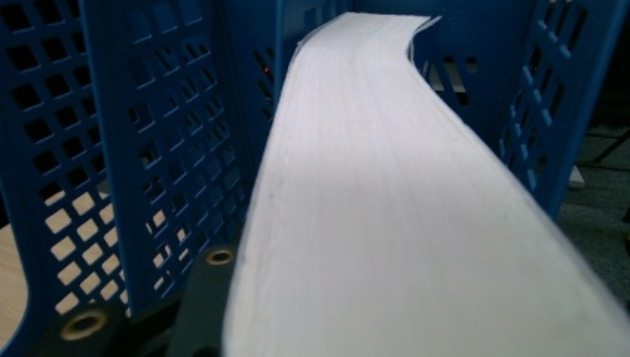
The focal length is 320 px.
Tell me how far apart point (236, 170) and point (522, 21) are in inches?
7.48

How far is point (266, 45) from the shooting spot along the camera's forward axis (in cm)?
19.5

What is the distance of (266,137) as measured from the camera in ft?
0.757

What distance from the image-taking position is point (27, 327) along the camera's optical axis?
0.646 feet

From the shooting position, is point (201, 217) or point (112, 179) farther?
point (201, 217)

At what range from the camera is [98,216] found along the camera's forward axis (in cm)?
22.8

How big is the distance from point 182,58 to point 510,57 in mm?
167

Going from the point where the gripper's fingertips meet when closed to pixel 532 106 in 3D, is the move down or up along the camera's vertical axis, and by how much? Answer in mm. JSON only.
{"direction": "up", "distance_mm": 34}

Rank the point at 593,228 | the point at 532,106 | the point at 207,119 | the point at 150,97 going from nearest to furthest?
1. the point at 532,106
2. the point at 150,97
3. the point at 207,119
4. the point at 593,228

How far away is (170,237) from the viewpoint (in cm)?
18.5

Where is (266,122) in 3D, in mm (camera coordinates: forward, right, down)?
(224, -33, -38)

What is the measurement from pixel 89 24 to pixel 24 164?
4.19 inches

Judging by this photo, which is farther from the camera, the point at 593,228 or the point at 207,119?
the point at 593,228

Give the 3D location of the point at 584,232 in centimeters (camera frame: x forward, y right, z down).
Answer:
(125.2, 105.6, 21.4)

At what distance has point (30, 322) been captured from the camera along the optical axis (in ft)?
0.645

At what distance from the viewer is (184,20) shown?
0.179 m

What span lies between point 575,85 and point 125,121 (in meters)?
0.165

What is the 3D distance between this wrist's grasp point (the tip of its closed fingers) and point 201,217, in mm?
137

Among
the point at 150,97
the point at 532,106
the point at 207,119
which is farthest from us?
the point at 207,119

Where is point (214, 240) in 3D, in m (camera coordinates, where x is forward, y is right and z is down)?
(0.229, -0.071, 0.044)

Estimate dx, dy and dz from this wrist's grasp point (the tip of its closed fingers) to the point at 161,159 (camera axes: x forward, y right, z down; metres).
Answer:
(0.057, -0.090, -0.016)

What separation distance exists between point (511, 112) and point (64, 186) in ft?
0.851

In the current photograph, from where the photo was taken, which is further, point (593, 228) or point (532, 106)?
point (593, 228)

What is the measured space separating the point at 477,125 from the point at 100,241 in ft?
0.867

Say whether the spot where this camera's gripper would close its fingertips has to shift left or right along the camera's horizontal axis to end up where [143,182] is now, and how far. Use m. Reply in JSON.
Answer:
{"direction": "left", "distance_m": 0.094}

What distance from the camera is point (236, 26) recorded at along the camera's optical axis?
0.191 m

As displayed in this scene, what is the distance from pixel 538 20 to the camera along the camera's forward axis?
0.440 ft
